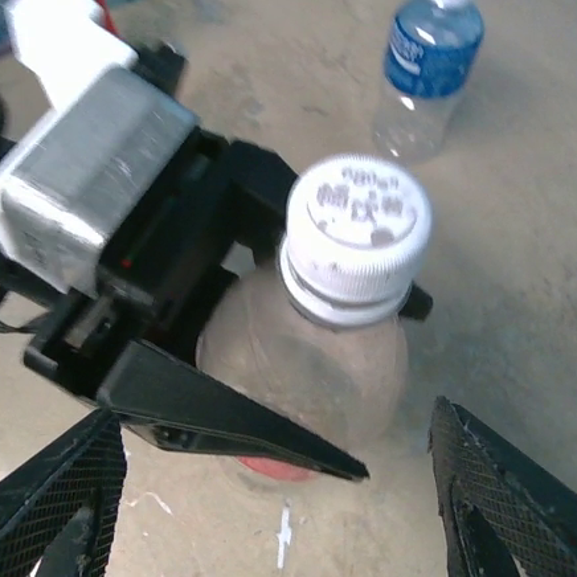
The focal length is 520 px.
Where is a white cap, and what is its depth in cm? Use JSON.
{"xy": [357, 212], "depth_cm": 10.1}
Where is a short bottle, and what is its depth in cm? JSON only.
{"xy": [305, 335], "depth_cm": 14.4}
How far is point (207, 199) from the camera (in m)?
0.170
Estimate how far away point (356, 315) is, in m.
0.114
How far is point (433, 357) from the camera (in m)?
0.357
